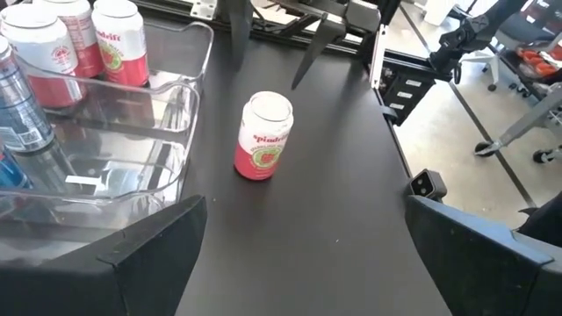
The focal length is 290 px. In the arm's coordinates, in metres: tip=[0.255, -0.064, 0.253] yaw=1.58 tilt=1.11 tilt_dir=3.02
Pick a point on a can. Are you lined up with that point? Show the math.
Can: at (262, 136)
Spot straight below the gripper: below the image
Error right in the image ≈ 0.002 m
Error up in the image ≈ 0.203 m
Image right, in the arm's axes = (cos(yaw), sin(yaw)) = (cos(1.58), sin(1.58)) = (-0.009, 1.000)
Image up, in the arm's axes = (-sin(yaw), cos(yaw)) = (-1.000, -0.009)
Move = error right × image right + error up × image up = 0.002 × (-0.009, 1.000) + 0.203 × (-1.000, -0.009) = (-0.203, 0.000) m
Target = tip + move = (0.255, -0.064) + (-0.203, 0.000) = (0.052, -0.064) m
Distance to move = √((-0.203)² + 0.000²) = 0.203 m
Lined up (within 0.02 m)? 0.203 ≥ 0.02, so no
